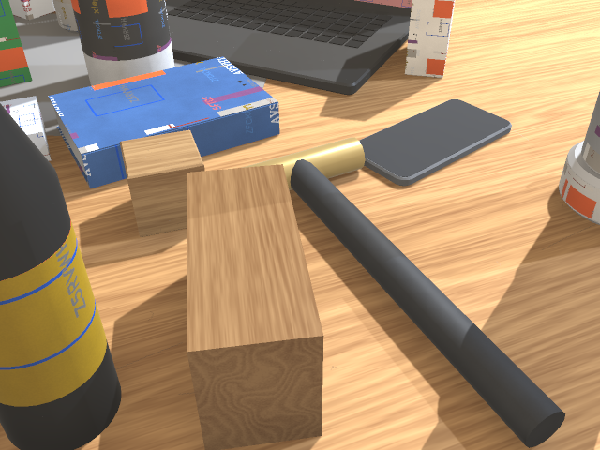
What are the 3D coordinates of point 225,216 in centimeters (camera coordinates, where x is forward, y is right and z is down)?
(33.4, -4.1, -0.5)

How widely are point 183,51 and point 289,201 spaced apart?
1.311 feet

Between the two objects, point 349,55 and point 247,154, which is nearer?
point 247,154

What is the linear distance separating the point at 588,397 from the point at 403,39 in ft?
1.622

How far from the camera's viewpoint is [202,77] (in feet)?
1.893

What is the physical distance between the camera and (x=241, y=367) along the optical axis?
0.270m

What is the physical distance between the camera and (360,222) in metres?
0.409

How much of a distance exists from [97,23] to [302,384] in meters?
0.430

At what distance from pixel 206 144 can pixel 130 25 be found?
0.151 metres

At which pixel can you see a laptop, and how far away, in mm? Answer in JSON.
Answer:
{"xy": [292, 37], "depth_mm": 708}

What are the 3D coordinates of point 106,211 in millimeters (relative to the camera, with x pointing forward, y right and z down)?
(466, -147, -10)

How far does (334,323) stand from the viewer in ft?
1.220

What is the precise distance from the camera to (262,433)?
302 millimetres

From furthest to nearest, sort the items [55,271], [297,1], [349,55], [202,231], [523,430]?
1. [297,1]
2. [349,55]
3. [202,231]
4. [523,430]
5. [55,271]

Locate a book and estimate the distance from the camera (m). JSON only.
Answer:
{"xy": [163, 109], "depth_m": 0.526}

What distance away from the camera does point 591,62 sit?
67.7 cm

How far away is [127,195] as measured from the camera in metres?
0.482

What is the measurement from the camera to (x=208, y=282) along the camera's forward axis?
29.3 centimetres

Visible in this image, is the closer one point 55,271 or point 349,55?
point 55,271
